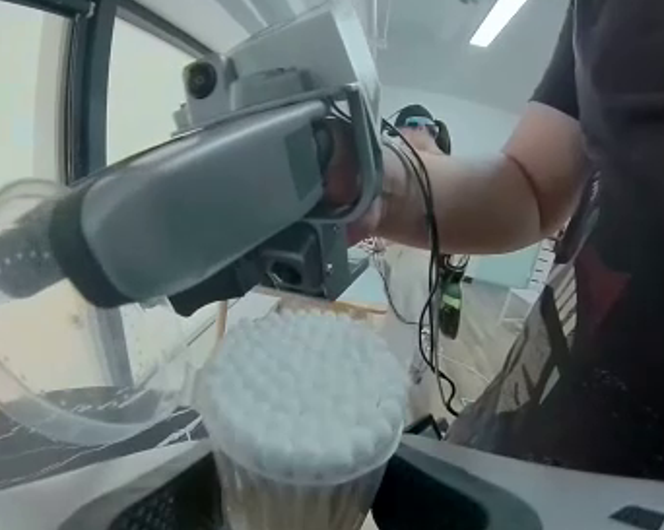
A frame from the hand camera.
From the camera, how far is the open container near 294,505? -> 6.6 cm
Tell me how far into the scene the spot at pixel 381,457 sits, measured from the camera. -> 6.6 cm
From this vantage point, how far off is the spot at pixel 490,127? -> 362.8 cm
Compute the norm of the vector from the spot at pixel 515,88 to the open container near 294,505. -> 483.3 cm
